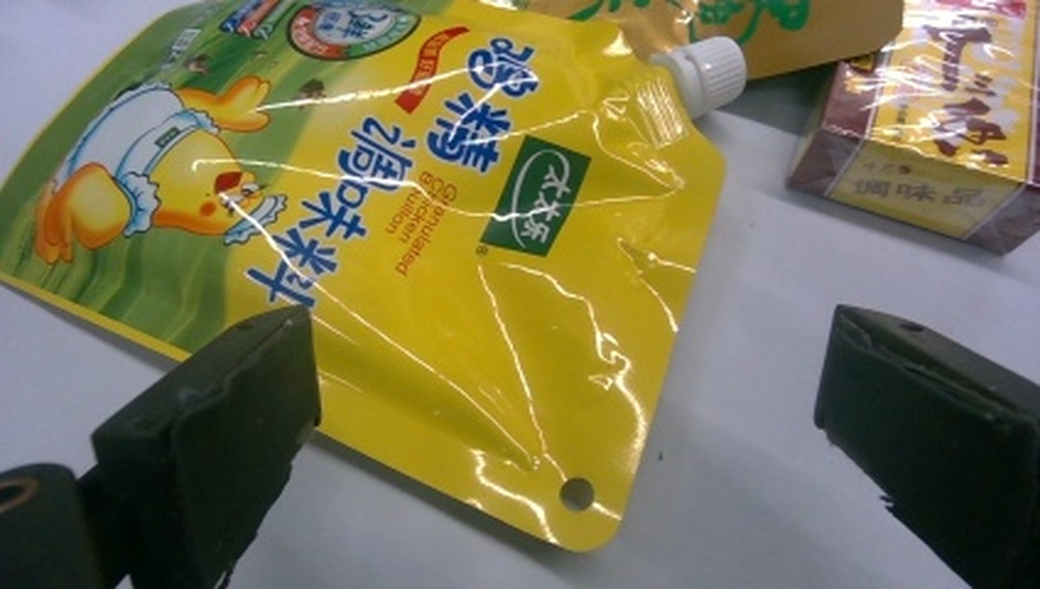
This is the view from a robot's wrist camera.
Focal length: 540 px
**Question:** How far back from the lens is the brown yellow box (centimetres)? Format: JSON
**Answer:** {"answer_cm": 13.7}

